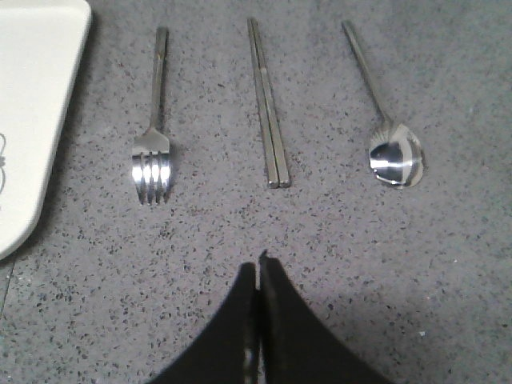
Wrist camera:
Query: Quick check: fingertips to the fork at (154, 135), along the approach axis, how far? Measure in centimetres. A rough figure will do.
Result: 16 cm
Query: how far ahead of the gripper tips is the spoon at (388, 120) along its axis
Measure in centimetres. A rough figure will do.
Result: 18 cm
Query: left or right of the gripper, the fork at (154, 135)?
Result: left
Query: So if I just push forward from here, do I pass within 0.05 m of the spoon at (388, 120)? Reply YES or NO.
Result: NO
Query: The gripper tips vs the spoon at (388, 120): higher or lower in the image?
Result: lower
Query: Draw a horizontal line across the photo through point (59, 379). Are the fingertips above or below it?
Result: above
